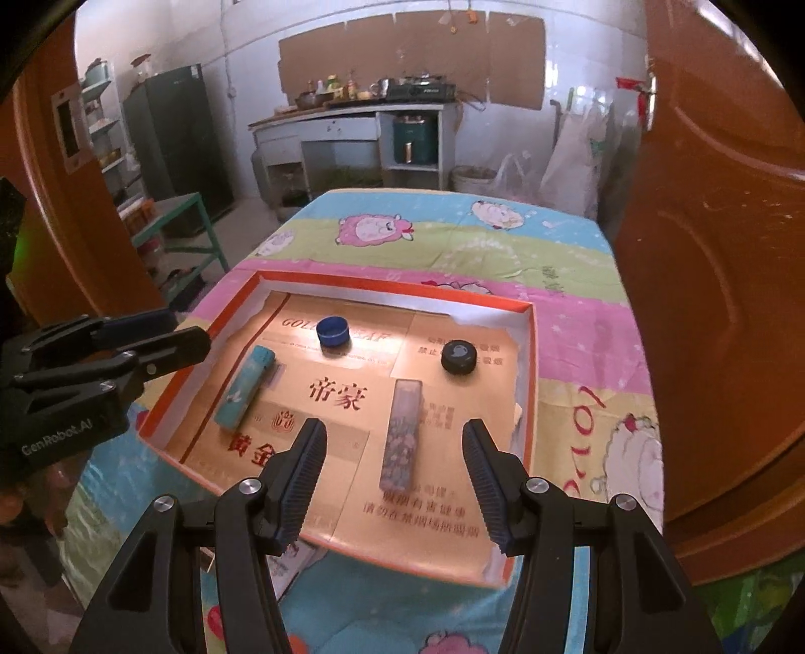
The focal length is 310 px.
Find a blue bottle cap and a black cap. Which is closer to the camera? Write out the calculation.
Blue bottle cap: pixel (333, 331), depth ≈ 28.5 cm
Black cap: pixel (459, 356), depth ≈ 24.8 cm
Compare the depths: 24.8 < 28.5
Answer: black cap
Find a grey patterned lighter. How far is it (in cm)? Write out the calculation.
Pixel: (401, 438)
Opposite edges: (387, 434), (418, 438)
Size in the image = √((418 − 387)² + (438 − 434)²) = 31 px
Real size ≈ 2.1 cm
Depth = focal length × real size ÷ size in the image = 310 × 2.1 ÷ 31 = 21.0 cm
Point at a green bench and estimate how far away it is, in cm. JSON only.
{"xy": [203, 216], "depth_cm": 128.8}
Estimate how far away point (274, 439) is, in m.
0.223
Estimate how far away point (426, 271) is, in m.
0.354
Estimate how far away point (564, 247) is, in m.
0.390
